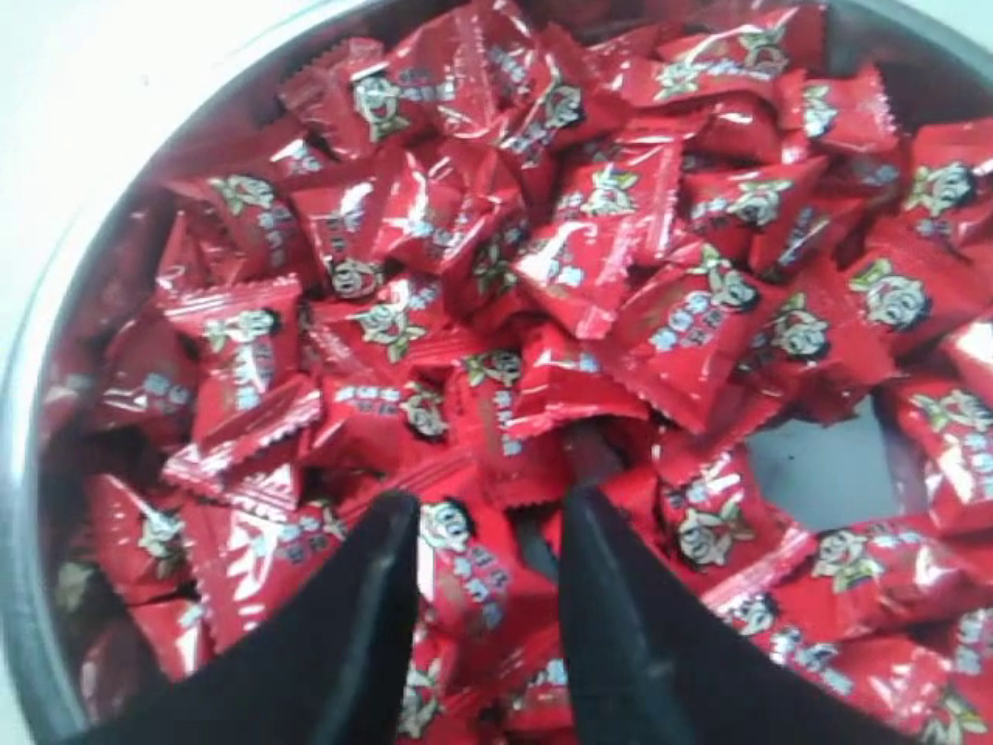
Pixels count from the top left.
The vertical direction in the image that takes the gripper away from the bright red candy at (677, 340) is down.
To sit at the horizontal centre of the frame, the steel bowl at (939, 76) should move left.
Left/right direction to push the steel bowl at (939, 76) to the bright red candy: left.
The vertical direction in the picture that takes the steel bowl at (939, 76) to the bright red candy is down.
